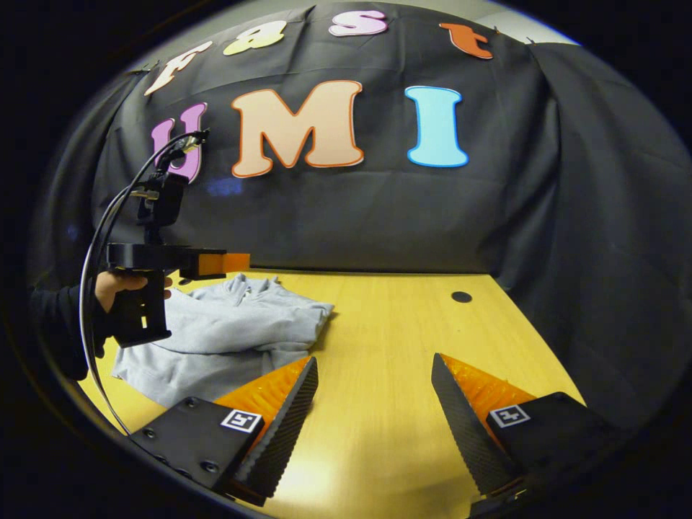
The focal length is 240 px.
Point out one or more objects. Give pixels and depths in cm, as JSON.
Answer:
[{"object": "yellow table", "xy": [388, 339], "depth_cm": 40.6}, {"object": "grey sweatshirt", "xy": [228, 328], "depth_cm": 41.9}]

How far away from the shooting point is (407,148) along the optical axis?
564 millimetres

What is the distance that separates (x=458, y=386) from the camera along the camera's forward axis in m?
0.093

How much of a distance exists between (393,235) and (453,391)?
0.581m

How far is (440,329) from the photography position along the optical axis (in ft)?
1.356

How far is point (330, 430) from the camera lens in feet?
0.738

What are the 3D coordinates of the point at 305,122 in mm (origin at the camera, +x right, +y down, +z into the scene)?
(-126, -438, 543)

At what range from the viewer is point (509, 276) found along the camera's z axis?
2.083 feet

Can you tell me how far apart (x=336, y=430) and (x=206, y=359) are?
0.271 m

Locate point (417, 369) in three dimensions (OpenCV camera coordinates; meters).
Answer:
(0.110, 0.202, 0.323)

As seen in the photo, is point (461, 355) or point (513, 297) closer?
point (461, 355)

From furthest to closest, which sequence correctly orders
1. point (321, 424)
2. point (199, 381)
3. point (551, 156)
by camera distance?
point (551, 156) > point (199, 381) > point (321, 424)

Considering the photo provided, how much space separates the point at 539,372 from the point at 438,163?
2.043 feet

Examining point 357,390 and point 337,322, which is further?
point 337,322

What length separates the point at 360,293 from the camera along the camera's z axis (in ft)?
1.887

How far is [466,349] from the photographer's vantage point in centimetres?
34.6

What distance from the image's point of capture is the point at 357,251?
0.676 metres

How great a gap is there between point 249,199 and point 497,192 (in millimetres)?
744
